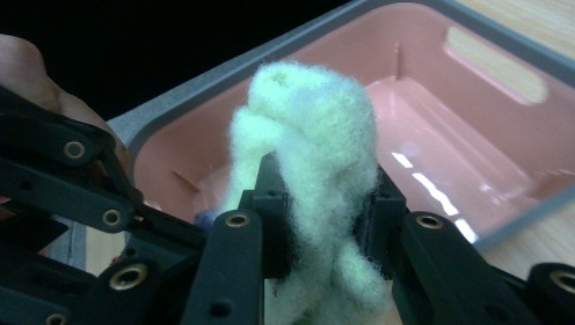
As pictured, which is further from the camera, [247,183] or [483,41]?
[483,41]

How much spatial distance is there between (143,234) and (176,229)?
11 mm

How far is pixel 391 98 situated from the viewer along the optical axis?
0.281 meters

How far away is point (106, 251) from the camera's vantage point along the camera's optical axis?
0.288 m

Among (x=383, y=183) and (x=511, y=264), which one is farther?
(x=511, y=264)

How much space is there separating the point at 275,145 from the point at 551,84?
176mm

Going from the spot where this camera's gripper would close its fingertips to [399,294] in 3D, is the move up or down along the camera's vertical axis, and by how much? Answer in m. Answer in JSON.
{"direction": "down", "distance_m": 0.026}

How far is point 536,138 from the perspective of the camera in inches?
7.52

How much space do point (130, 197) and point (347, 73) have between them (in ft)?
0.772

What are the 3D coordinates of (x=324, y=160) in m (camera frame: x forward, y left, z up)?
(0.072, -0.009, 0.000)

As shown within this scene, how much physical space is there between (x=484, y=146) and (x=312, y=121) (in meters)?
0.219

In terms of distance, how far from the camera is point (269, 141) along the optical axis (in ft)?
0.286

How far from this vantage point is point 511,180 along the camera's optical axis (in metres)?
0.213

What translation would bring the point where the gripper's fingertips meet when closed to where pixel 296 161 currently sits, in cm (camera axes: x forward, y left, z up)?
(-3.6, 0.6, 0.7)

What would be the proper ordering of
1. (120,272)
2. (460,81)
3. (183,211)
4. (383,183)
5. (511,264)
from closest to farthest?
(120,272), (383,183), (511,264), (460,81), (183,211)

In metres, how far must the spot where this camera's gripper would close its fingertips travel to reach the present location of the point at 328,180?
0.038

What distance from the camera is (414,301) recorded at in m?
0.066

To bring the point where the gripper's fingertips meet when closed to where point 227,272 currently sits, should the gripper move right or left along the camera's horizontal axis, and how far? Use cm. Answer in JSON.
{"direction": "left", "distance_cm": 2.0}

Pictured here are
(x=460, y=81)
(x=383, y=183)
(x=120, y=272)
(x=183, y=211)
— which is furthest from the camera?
(x=183, y=211)

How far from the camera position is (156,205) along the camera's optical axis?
229mm

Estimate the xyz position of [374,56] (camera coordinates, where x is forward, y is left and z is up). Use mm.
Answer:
(272, -82, 98)

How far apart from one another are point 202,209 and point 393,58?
0.229 metres

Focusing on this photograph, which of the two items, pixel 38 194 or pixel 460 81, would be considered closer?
pixel 38 194

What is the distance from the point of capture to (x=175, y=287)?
61mm

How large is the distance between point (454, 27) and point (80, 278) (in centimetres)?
25.9

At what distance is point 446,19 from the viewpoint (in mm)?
209

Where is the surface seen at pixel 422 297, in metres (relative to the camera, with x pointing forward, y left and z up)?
(0.065, -0.030, -0.030)
